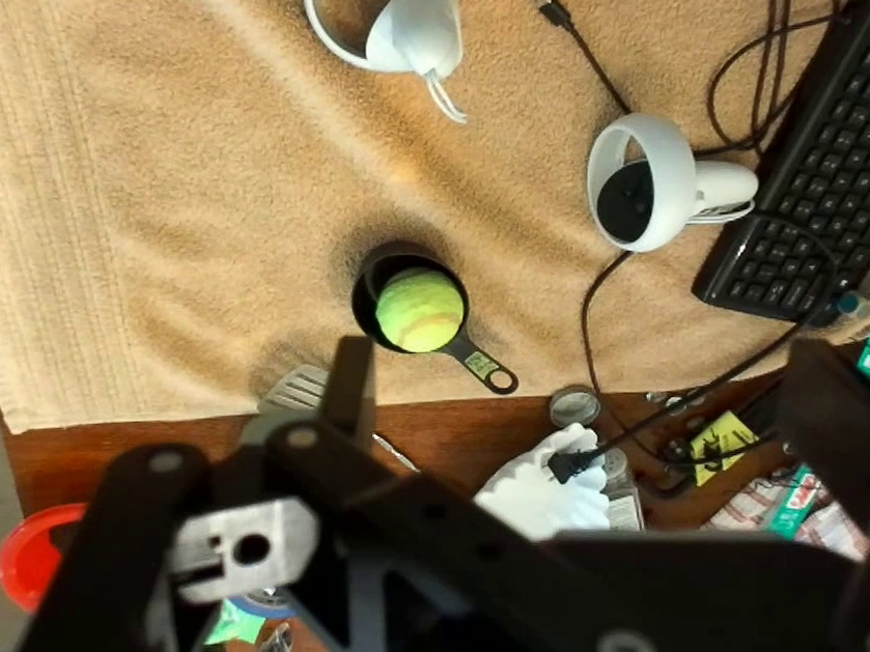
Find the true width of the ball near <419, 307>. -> around 63 mm
